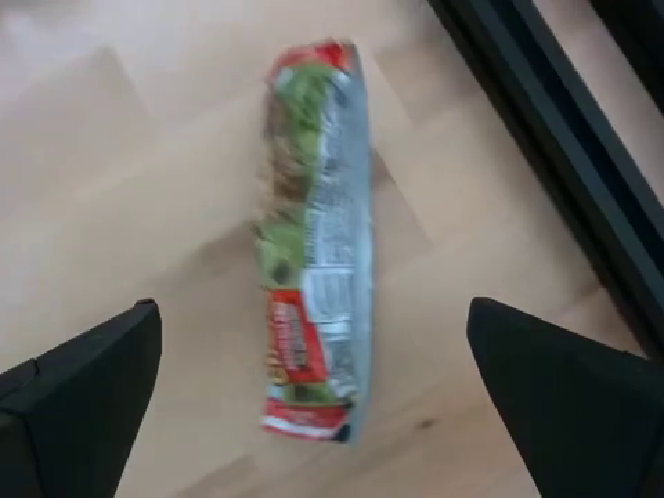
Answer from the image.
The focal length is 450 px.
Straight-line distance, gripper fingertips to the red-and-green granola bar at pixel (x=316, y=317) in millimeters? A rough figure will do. roughly 40 millimeters
